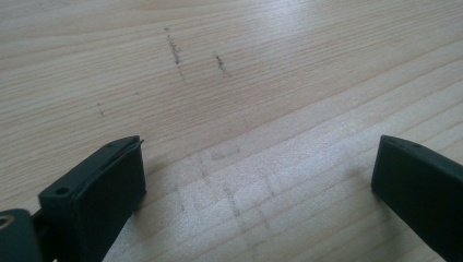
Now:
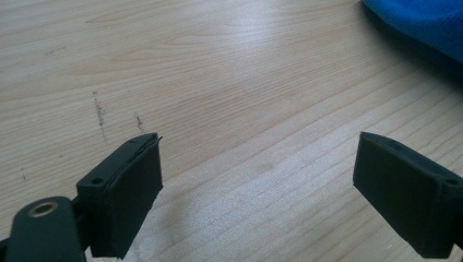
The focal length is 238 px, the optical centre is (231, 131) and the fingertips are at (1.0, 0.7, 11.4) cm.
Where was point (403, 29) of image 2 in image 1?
out of view
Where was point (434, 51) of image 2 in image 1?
out of view
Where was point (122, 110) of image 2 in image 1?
[199, 49]
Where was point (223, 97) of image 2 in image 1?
[314, 40]
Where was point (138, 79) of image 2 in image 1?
[213, 16]
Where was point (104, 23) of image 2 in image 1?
out of view
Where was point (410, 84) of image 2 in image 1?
out of view
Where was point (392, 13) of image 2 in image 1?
out of view
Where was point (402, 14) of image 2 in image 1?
out of view
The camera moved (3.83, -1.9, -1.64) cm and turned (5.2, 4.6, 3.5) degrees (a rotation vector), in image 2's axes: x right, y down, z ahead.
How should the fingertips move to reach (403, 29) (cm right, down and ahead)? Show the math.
Same point in image 1: out of view, so can't triangulate
Estimated depth: about 17.3 cm
Right of the camera = (x - centre x) * depth / focal length = (403 - 231) * 17.3 / 238 = 12.5 cm
Down from the camera = (y - centre y) * depth / focal length = (29 - 131) * 17.3 / 238 = -7.4 cm
From the fingertips = (right, down, depth) - fingertips = (12.5, -7.4, 17.3) - (1.0, 0.7, 11.4) = (11.5, -8.1, 5.9) cm
Between the fingers? no
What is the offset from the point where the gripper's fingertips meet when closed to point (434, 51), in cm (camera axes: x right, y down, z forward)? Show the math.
Same point in image 1: out of view, so can't triangulate
Estimated depth: about 17.4 cm
Right of the camera: about 15.0 cm
Down from the camera: about -5.9 cm
From the fingertips = (right, down, depth) - fingertips = (15.0, -5.9, 17.4) - (1.0, 0.7, 11.4) = (14.0, -6.6, 6.0) cm
Between the fingers? no
